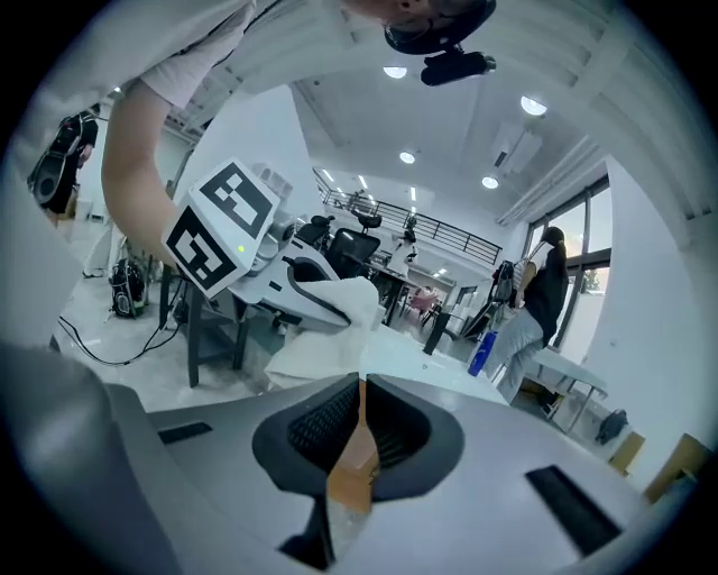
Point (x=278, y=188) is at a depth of eleven feet.
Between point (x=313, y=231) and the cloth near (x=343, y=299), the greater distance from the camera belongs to point (x=313, y=231).
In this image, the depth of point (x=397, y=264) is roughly nine feet.
